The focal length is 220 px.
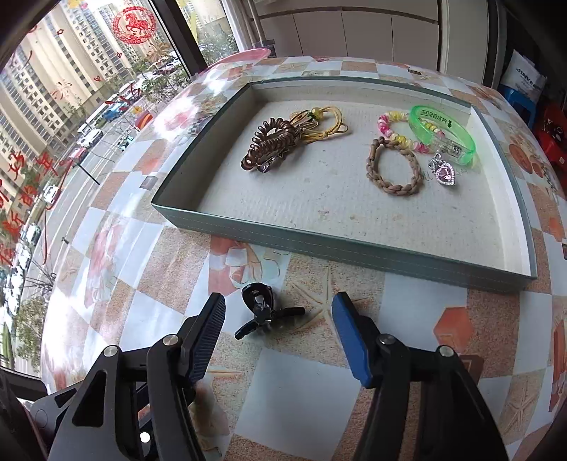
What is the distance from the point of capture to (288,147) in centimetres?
18.7

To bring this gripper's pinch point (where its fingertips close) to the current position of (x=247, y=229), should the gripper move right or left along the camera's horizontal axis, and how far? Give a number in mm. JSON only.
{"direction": "left", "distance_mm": 19}

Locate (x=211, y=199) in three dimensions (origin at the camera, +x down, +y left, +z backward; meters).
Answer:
(-0.038, 0.060, -0.187)

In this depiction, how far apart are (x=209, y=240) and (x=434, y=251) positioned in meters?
0.167

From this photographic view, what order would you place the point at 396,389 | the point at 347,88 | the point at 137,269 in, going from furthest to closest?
the point at 347,88 → the point at 137,269 → the point at 396,389

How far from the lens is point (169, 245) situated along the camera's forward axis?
17.7cm

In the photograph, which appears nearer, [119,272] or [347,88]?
[119,272]

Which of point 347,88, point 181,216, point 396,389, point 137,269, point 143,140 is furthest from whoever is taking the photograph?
point 143,140

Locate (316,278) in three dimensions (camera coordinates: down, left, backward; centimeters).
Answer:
(2.3, -2.5, -13.5)

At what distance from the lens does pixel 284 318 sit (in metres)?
0.128

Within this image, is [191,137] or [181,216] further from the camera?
[191,137]

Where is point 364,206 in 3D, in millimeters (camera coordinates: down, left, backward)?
(-25, -62, -145)

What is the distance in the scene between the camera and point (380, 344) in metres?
0.071

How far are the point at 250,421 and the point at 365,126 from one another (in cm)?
26.3

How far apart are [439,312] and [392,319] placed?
34 millimetres

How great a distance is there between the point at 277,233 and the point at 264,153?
8.9cm

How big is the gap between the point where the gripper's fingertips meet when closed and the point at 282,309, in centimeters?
1.1

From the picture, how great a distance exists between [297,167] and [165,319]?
163 mm

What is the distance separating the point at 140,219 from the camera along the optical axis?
0.666 feet

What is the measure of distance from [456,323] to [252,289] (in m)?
0.133

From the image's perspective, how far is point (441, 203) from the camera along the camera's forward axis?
0.428ft

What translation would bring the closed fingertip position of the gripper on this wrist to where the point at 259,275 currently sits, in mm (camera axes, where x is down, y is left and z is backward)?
(-14, 14, -16)

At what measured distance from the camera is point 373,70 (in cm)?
25.9

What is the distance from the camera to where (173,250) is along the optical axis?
0.174 metres

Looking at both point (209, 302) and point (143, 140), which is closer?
point (209, 302)

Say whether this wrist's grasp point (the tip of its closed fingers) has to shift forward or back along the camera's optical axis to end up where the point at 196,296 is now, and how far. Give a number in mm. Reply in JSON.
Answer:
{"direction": "forward", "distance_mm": 19}

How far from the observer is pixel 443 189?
0.134 meters
